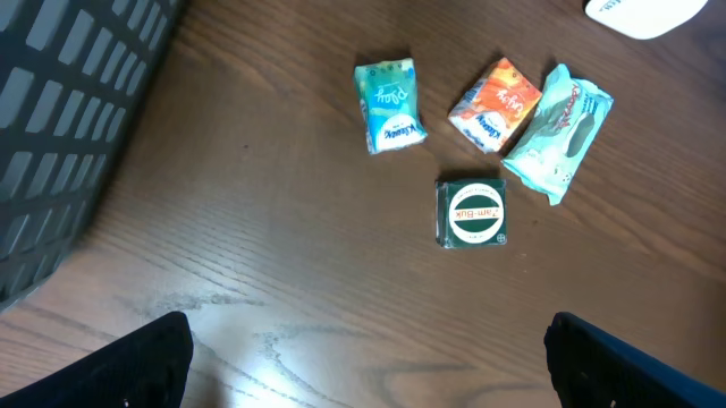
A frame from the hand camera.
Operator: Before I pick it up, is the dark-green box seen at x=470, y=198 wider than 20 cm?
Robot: no
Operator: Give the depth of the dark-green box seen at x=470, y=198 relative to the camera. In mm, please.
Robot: 340 mm
